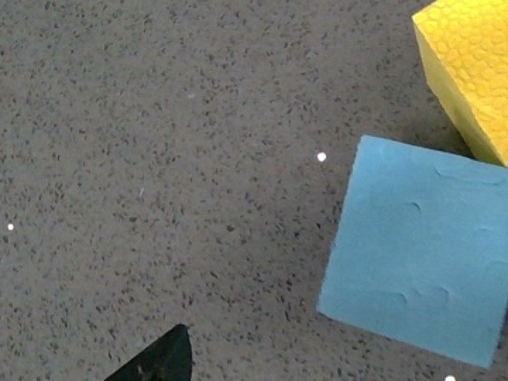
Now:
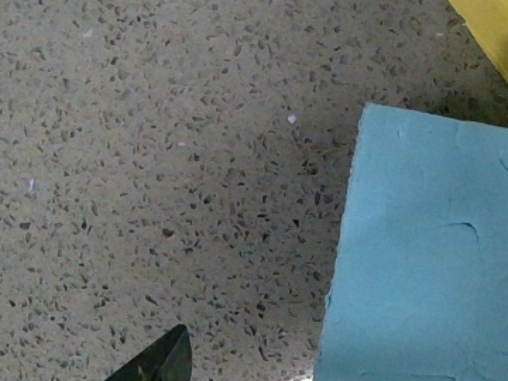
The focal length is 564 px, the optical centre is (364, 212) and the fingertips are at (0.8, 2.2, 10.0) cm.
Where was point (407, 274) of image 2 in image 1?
[380, 231]
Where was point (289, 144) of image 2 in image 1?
[318, 173]
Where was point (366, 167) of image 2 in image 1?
[360, 169]
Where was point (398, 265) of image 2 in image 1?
[375, 226]
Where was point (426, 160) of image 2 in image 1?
[394, 166]
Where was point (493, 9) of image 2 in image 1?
[444, 89]
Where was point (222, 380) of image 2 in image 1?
[257, 334]
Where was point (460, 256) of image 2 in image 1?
[410, 222]
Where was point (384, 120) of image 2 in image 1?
[372, 143]
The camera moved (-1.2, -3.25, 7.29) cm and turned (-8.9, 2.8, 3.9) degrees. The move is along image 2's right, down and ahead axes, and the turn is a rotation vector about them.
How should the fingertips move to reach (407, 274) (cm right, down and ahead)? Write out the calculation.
Match in image 1: (380, 231)
Lens distortion: small
Without the rotation = (380, 231) rotated by (8.9, -2.8, -3.9) degrees = (351, 143)
Disparity in y = 143 - 274 = -131 px
Pixels from centre = 143 - 212 = -69 px
Depth = (focal length * move down - pixels from centre * move ahead) / disparity = (564 * (-3.25) - (-69) * 7.29) / (-131) = (-1833 - (-503.01)) / (-131) = -1329.99 / (-131) = 10.2 cm
Right of the camera = (x - centre x) * depth / focal length = (407 - 364) * 10.2 / 564 = 0.8 cm
Down from the camera = (y - centre y) * depth / focal length = (274 - 212) * 10.2 / 564 = 1.1 cm
Offset = (right, down, depth) - fingertips = (0.8, 1.1, 10.2) - (0.8, 2.2, 10.0) = (0.0, -1.1, 0.2) cm
Would the fingertips close on that exact spot? maybe
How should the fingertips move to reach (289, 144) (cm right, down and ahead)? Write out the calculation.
Match in image 1: (318, 173)
Lens distortion: small
Without the rotation = (318, 173) rotated by (8.9, -2.8, -3.9) degrees = (283, 87)
Disparity in y = 87 - 144 = -57 px
Pixels from centre = 87 - 212 = -125 px
Depth = (focal length * move down - pixels from centre * move ahead) / disparity = (564 * (-3.25) - (-125) * 7.29) / (-57) = (-1833 - (-911.25)) / (-57) = -921.75 / (-57) = 16.2 cm
Right of the camera = (x - centre x) * depth / focal length = (289 - 364) * 16.2 / 564 = -2.2 cm
Down from the camera = (y - centre y) * depth / focal length = (144 - 212) * 16.2 / 564 = -2.0 cm
Offset = (right, down, depth) - fingertips = (-2.2, -2.0, 16.2) - (0.8, 2.2, 10.0) = (-3.0, -4.2, 6.2) cm
Would the fingertips close on that exact spot? no
